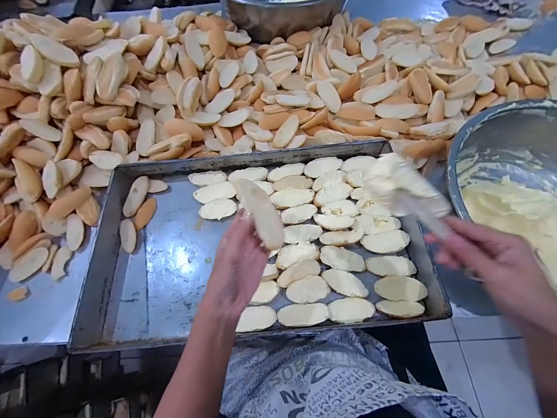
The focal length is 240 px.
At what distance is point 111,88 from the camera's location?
505mm

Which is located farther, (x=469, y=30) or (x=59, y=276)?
(x=469, y=30)

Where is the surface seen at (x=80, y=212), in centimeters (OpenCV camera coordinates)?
(-44.5, 0.7, 53.3)

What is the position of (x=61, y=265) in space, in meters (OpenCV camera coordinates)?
(-0.462, 0.121, 0.504)

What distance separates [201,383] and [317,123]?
549mm

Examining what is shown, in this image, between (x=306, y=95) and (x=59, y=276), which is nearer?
(x=59, y=276)

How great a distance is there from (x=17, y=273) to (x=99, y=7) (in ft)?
5.88

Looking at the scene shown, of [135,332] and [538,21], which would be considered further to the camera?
[538,21]

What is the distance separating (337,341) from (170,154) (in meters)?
0.53

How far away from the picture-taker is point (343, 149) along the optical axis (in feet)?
1.78

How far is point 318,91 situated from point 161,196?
18.91 inches

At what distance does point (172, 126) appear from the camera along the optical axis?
0.56 m

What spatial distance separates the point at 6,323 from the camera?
48.3 centimetres

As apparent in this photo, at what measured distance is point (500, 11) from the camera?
765mm

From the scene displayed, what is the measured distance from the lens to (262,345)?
0.45 m

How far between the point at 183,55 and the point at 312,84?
33.6 cm

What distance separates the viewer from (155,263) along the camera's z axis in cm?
50.0

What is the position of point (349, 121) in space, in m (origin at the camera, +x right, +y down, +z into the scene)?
(0.184, -0.226, 0.614)

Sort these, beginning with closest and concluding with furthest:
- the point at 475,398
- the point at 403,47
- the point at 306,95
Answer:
the point at 306,95 → the point at 403,47 → the point at 475,398

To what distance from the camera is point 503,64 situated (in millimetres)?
610

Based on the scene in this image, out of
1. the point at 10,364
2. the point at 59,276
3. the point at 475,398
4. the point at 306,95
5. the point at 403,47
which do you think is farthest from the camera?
the point at 10,364

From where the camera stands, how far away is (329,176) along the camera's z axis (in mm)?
536

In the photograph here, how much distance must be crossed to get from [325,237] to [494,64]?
66.3 cm
